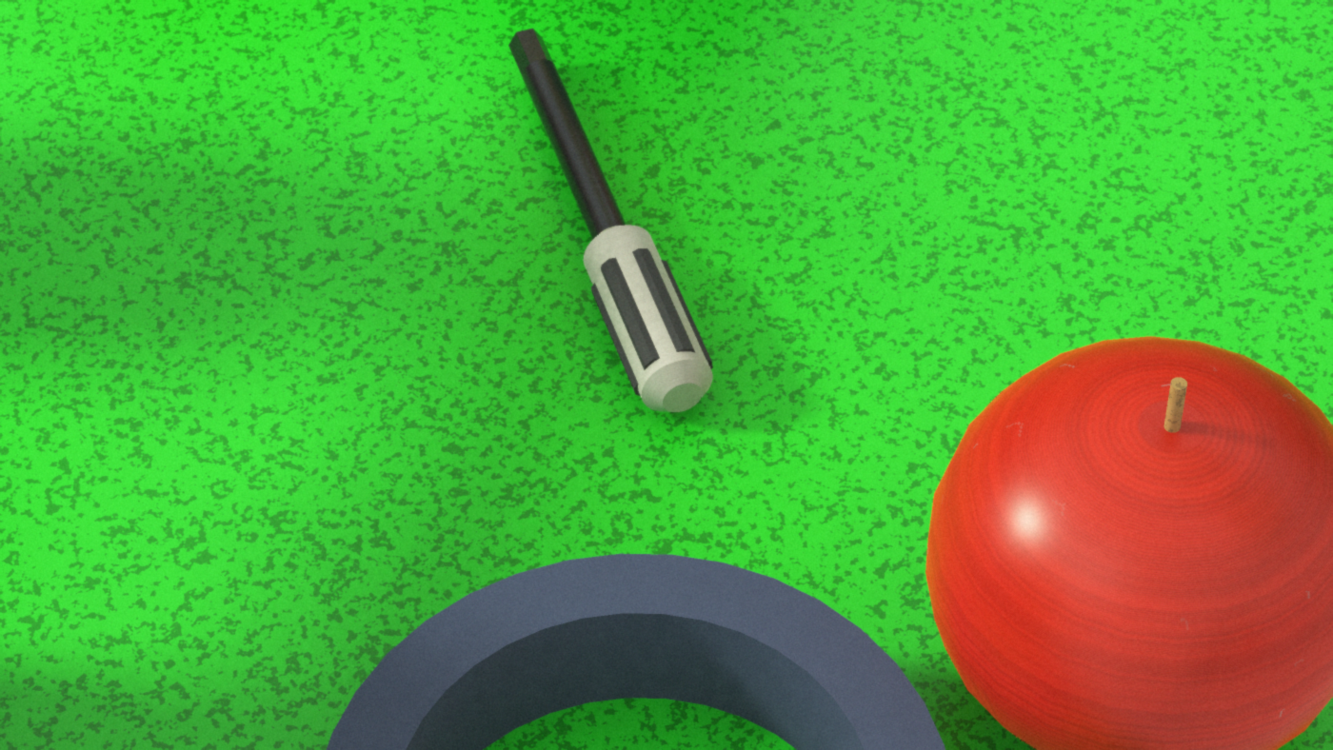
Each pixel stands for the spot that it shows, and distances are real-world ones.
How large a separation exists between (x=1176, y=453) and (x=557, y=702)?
4.59 inches

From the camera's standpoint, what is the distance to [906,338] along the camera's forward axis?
1.959 ft

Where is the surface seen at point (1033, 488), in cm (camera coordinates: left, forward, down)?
(-5.6, 49.6, 1.8)

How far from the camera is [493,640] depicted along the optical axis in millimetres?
524

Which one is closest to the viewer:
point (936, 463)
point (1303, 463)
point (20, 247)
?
point (1303, 463)

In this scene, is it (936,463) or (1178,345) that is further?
(936,463)

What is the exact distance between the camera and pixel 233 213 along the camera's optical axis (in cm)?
62.1

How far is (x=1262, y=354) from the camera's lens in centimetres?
59.3

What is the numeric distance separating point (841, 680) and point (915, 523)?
58 mm

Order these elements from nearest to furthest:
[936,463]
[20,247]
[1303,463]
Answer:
1. [1303,463]
2. [936,463]
3. [20,247]

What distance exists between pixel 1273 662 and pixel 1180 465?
33 millimetres

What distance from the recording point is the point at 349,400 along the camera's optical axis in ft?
1.93

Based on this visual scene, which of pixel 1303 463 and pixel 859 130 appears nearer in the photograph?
pixel 1303 463

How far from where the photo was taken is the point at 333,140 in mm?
634

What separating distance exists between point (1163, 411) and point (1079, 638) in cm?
3.8

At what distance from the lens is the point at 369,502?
22.59 inches

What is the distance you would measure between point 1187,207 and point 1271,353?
3.9cm

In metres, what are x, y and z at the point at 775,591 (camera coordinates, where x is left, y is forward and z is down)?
(-0.018, 0.529, 0.036)

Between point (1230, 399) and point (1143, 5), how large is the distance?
0.570ft

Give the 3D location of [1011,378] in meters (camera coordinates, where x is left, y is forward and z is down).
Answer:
(-0.063, 0.590, 0.001)

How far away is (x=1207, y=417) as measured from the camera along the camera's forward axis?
1.629 feet

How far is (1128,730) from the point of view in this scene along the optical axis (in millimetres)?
496
